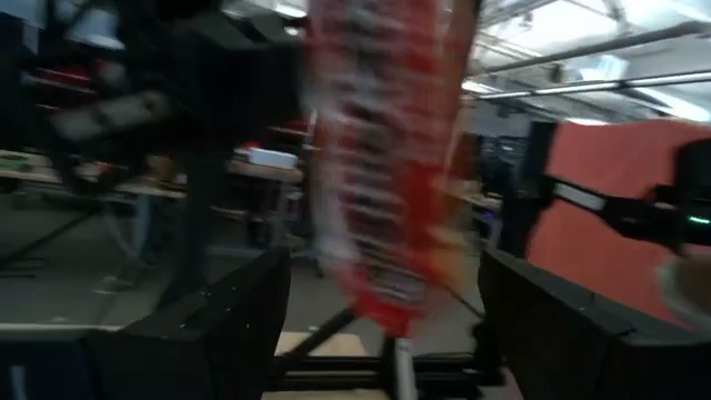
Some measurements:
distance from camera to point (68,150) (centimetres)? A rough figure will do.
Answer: 14 centimetres
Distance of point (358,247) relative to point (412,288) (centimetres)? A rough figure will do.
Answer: 2 centimetres
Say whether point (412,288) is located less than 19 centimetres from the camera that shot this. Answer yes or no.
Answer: yes
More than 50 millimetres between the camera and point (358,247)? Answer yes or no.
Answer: yes
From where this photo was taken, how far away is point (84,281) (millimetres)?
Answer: 2521 millimetres
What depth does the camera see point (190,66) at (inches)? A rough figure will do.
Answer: 6 inches
